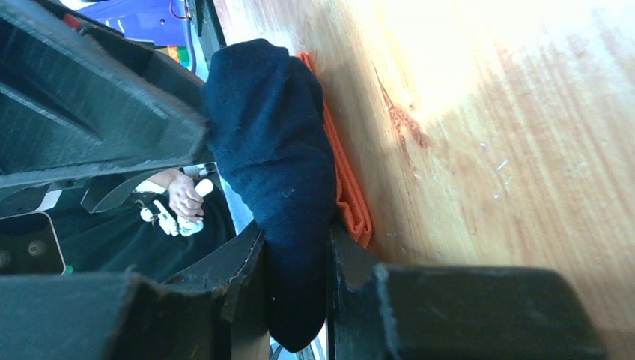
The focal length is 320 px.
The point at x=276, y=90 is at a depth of 10.1 centimetres.
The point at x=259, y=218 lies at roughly 10.8 centimetres from the camera.
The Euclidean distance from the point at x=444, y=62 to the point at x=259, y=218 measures 7.2 centimetres.
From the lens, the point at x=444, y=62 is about 7.0 centimetres away.
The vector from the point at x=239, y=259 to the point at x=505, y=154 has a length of 6.9 centimetres.
